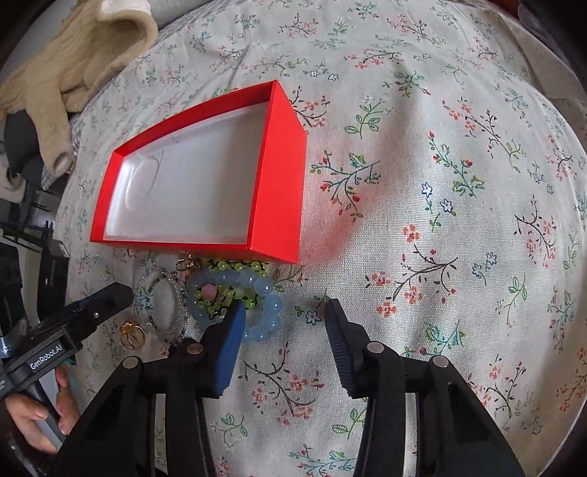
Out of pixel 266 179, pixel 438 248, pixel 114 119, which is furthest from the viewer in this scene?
pixel 114 119

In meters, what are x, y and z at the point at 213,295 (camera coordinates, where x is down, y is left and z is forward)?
(0.033, 0.051, 0.149)

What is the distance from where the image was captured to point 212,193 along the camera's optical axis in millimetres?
121

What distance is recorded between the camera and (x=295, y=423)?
0.113 meters

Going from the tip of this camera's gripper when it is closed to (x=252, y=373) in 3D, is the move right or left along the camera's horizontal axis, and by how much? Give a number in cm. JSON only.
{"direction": "left", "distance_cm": 2.4}

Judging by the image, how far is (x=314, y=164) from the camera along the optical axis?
14.8 cm

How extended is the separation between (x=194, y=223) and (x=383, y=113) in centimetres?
15.3

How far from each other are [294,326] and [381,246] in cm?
7.1

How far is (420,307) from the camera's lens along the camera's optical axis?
11.3 centimetres

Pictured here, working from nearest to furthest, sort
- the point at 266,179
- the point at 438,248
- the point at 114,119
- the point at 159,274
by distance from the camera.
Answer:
the point at 266,179
the point at 438,248
the point at 159,274
the point at 114,119

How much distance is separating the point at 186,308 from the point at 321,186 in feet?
0.460

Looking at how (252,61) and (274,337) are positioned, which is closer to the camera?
(274,337)

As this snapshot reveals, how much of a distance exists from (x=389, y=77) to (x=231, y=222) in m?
0.178

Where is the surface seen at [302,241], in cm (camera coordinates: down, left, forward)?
(-0.4, -0.9, 14.2)

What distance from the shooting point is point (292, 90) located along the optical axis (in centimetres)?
16.3

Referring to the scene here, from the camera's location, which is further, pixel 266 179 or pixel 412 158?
pixel 412 158

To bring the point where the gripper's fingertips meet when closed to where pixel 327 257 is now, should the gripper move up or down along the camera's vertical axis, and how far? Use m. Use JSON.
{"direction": "up", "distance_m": 0.032}

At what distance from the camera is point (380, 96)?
13.9 cm

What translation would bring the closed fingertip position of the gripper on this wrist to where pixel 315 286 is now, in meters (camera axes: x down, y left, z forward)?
(-0.015, -0.015, 0.001)

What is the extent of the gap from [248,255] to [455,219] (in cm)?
12.6

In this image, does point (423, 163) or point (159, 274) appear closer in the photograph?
point (423, 163)

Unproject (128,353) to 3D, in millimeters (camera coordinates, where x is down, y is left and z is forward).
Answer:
(111, 167, 176)

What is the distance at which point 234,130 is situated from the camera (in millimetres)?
120

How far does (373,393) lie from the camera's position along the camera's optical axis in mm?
58

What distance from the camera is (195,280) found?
166 mm

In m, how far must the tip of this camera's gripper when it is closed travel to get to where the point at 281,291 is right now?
0.014

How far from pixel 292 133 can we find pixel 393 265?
0.097 m
